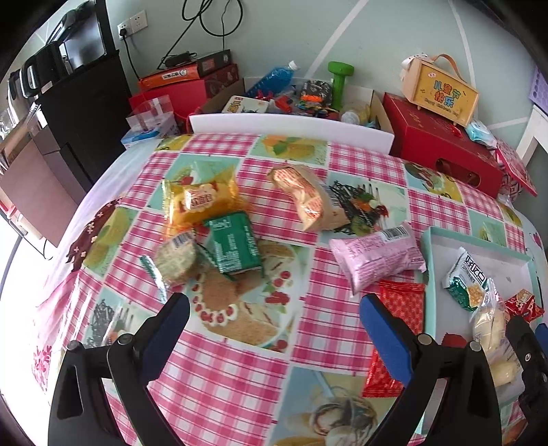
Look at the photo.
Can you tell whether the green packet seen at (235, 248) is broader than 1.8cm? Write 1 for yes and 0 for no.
1
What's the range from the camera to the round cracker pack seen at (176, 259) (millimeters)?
200
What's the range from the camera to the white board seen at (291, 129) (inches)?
13.3
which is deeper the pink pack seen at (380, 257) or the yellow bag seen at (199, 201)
yellow bag
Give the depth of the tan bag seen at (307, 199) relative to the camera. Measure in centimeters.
21.2
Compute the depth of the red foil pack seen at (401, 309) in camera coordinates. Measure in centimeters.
16.9
